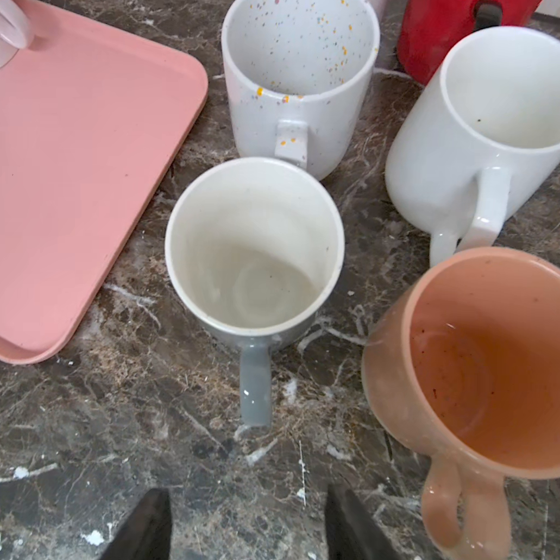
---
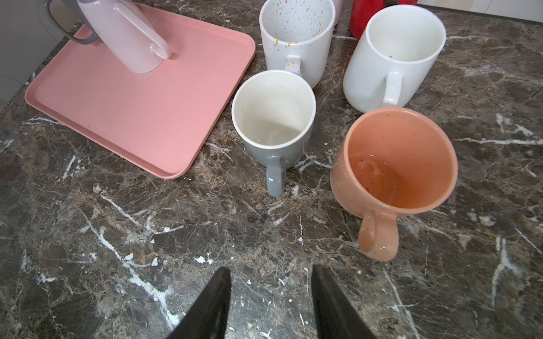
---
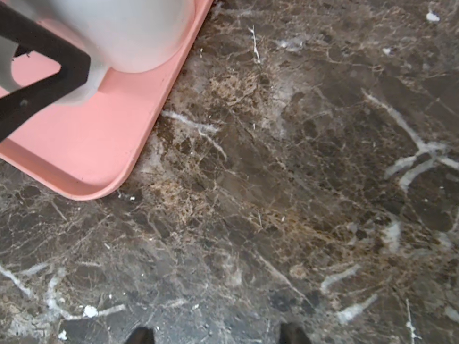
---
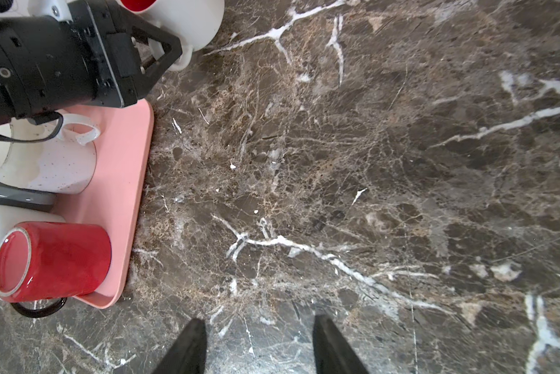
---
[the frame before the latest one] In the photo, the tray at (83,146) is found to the left of the gripper.
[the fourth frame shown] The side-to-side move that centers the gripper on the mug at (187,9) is 6.8 centimeters to the left.
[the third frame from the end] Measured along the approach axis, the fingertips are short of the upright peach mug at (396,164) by 14.4 centimeters.
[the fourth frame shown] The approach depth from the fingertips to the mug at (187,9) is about 22.9 centimeters.
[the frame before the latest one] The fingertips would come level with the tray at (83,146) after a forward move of 13.9 centimeters.
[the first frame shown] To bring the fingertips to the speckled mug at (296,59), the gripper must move 3.9 centimeters to the right, 11.2 centimeters up and 24.5 centimeters forward.
